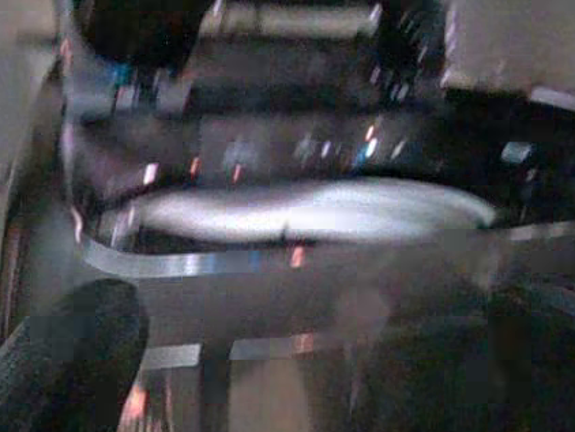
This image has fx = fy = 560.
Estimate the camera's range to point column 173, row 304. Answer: 26.3 centimeters.
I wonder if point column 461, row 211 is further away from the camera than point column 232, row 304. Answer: Yes.
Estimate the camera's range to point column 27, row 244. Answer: 25.8 centimeters.
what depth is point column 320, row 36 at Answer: 69.1 centimeters.
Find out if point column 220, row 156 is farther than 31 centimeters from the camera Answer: Yes.
